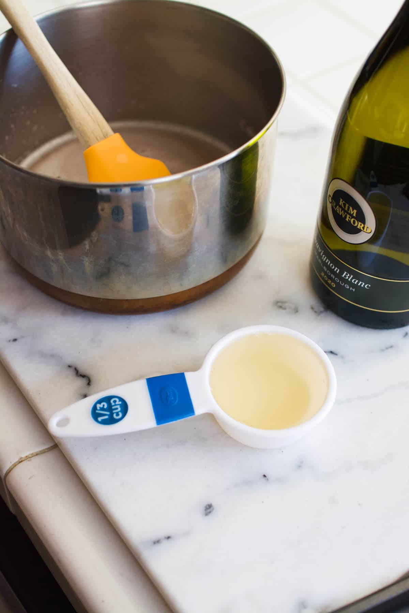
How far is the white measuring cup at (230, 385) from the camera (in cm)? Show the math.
Endpoints: (74, 403), (323, 418)
True size ≈ 17.3 cm
Size in the image = √((323 - 74)² + (418 - 403)²) = 249 px
Focal length ≈ 570 px
Distance = focal length × true size / size in the image = 570 × 17.3 / 249 = 39.6 cm
